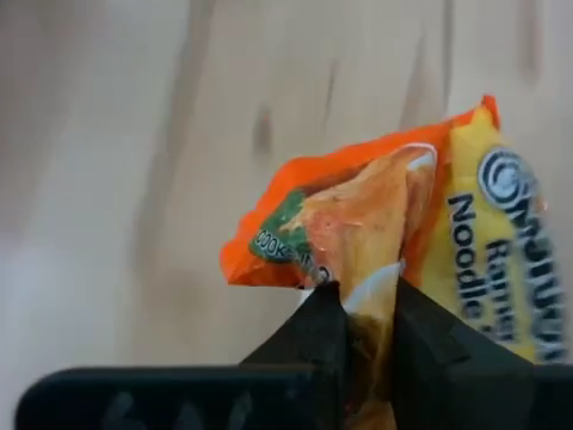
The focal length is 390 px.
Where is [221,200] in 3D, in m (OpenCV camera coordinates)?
(-0.027, -0.006, 0.169)

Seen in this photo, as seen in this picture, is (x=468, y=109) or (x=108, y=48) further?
(x=108, y=48)

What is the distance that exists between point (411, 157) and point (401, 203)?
0.016 meters

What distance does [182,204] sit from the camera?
17.0 cm

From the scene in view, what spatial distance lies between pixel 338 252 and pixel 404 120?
11.3cm

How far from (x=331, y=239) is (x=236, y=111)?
116 mm

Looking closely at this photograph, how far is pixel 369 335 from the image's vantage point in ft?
0.254

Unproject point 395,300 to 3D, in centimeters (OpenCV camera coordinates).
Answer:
(2.4, 1.9, 8.2)

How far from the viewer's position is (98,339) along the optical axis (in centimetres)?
15.8

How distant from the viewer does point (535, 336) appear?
0.342 ft

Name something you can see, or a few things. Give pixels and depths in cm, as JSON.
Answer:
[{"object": "orange packet", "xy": [420, 227], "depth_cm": 10.1}]

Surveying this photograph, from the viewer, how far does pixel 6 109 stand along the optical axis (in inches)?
7.46

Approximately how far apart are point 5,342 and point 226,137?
0.119m

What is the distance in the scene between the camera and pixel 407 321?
0.241 ft

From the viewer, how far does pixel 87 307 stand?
162 millimetres

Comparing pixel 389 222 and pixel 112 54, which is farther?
pixel 112 54

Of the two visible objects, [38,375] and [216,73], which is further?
[216,73]

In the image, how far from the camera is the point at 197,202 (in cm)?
17.0
